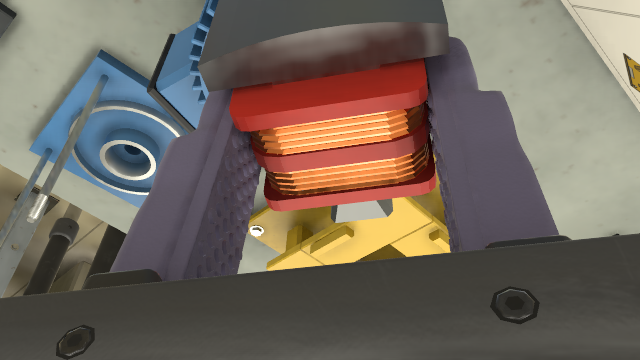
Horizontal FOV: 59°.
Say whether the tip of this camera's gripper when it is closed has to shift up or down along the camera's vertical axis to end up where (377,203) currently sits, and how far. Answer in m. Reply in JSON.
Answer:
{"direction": "down", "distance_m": 0.031}

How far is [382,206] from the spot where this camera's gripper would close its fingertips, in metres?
0.034

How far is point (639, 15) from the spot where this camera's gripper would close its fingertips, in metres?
0.240

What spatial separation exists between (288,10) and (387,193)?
0.048 m

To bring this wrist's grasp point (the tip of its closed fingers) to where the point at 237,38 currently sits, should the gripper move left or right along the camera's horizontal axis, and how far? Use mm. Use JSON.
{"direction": "left", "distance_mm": 24}

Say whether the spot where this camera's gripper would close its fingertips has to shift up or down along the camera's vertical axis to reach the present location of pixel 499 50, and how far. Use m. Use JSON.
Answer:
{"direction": "up", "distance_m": 0.066}

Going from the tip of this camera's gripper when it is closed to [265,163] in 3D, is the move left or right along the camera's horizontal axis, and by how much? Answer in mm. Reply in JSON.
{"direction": "left", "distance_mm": 18}

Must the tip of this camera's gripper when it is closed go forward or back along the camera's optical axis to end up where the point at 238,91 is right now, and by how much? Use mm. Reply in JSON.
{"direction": "back", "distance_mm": 23}

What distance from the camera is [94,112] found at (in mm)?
424

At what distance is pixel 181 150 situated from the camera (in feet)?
0.397

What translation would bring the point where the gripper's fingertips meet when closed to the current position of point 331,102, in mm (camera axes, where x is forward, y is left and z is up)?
(-33, 3, -8)

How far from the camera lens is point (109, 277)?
89 mm

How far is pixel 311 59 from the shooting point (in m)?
0.121

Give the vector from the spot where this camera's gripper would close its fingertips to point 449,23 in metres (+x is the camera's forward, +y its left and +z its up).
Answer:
(0.228, -0.081, 0.081)

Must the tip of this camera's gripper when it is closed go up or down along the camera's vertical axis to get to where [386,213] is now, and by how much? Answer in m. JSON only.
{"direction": "down", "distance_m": 0.034}

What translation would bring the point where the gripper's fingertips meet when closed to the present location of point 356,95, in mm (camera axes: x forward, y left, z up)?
(-33, -2, -7)

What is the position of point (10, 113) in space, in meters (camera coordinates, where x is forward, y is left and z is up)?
(0.449, 0.247, 0.053)

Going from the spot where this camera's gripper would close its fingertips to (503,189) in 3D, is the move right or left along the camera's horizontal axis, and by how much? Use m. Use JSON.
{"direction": "right", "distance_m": 0.024}

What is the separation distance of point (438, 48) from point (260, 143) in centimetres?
4.5

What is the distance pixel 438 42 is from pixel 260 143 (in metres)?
0.045
